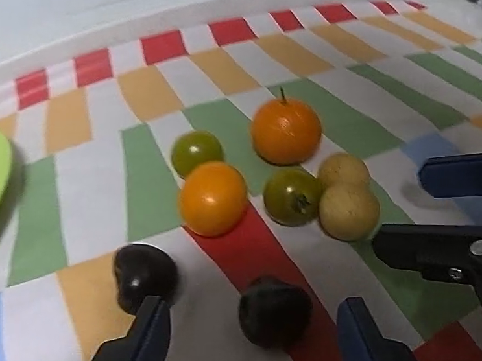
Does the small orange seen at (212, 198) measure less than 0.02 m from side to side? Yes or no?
no
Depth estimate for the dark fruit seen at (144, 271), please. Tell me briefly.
That's 0.153 m.
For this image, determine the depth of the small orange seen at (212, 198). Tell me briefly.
0.180 m, roughly.
